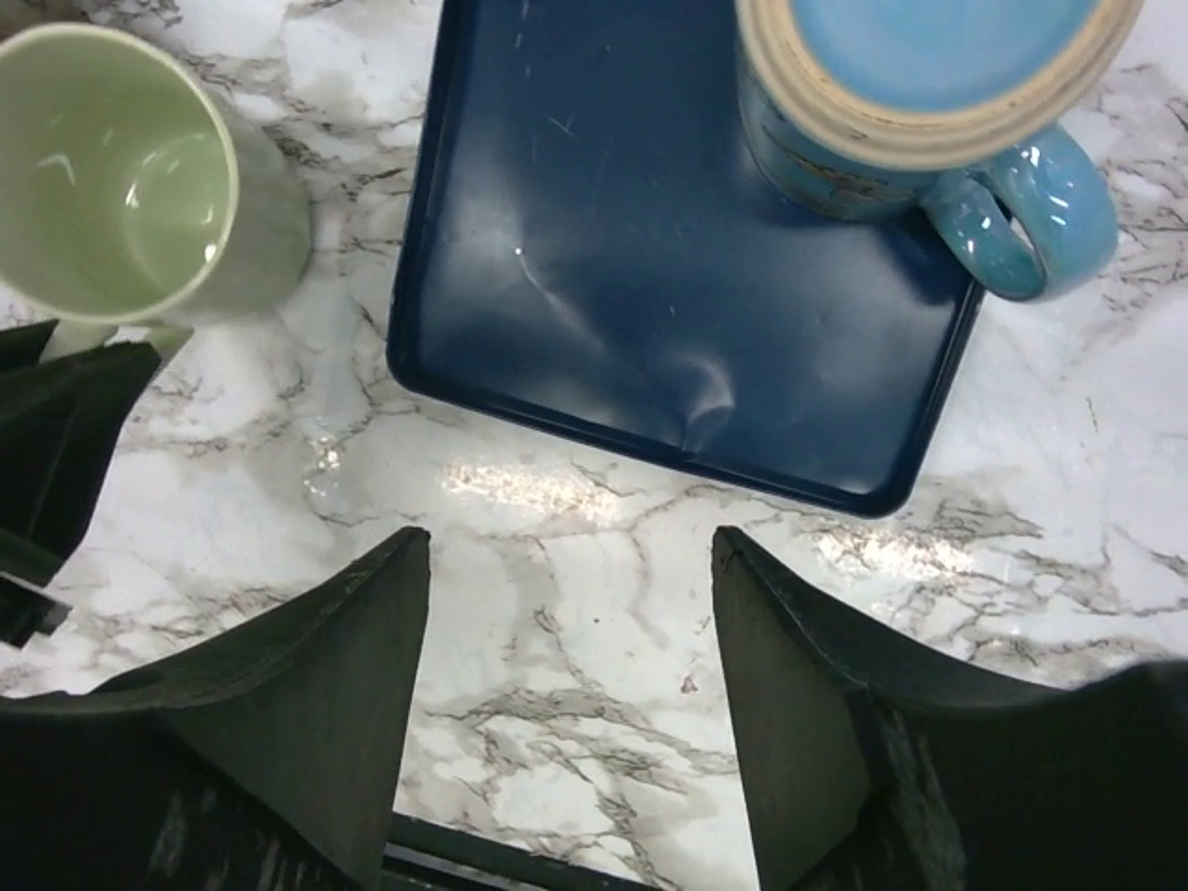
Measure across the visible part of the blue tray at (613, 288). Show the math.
Physical size ≈ 21.6 cm
Opposite edges: (420, 164), (978, 303)
Size in the image = √((978 − 420)² + (303 − 164)²) = 575 px
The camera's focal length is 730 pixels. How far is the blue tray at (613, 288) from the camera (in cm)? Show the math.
Distance = focal length × physical size ÷ size in the image = 730 × 21.6 ÷ 575 = 27.4 cm
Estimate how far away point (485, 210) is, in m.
0.288
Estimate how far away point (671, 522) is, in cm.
30.5
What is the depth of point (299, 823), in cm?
8.4
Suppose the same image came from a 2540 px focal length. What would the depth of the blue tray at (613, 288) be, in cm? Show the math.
Distance = focal length × physical size ÷ size in the image = 2540 × 21.6 ÷ 575 = 95.4 cm
